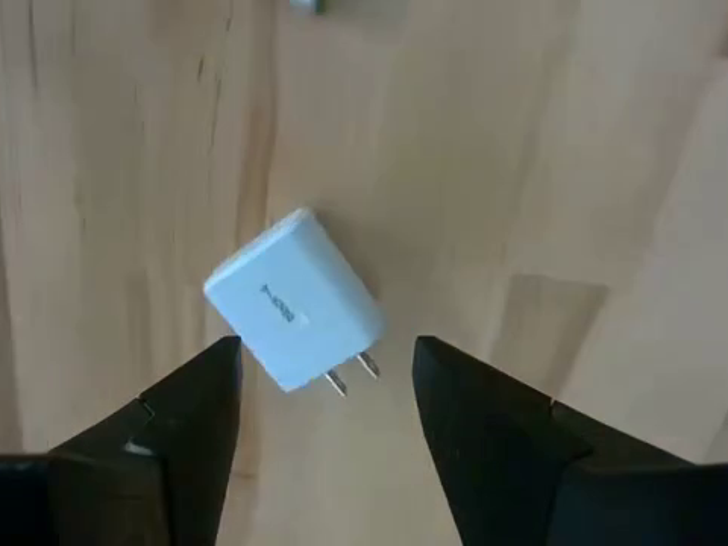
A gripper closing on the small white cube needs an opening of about 4.1 cm.
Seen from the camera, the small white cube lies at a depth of 14.6 cm.
